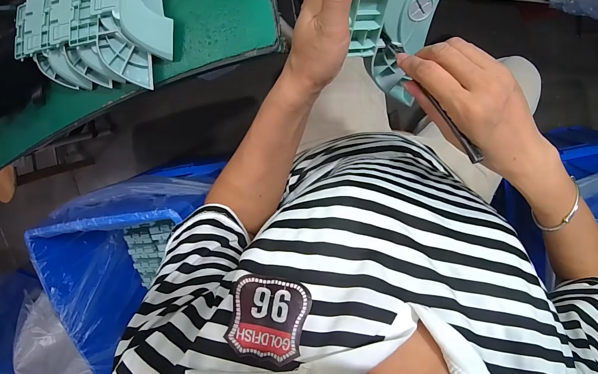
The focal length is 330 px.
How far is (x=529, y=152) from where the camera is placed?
8.40 inches

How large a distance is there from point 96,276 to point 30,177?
938 mm

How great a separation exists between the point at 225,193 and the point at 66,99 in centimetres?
38.2

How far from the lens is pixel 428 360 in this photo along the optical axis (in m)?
0.186

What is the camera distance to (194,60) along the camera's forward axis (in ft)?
1.310

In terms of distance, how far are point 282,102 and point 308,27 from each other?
7.2 centimetres

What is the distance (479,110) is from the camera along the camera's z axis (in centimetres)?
20.0

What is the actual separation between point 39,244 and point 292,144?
0.747 meters

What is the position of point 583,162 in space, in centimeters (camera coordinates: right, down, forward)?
(71.4, -9.6, 60.6)

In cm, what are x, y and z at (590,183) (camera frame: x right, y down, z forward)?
(53.3, -3.1, 43.4)

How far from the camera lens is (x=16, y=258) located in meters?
1.476

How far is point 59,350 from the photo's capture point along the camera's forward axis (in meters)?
1.129

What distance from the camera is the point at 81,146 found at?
1360mm

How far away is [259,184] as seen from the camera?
13.36 inches

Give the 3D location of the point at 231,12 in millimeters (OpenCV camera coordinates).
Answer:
(-88, -225, 373)

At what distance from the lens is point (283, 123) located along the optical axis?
0.293 metres
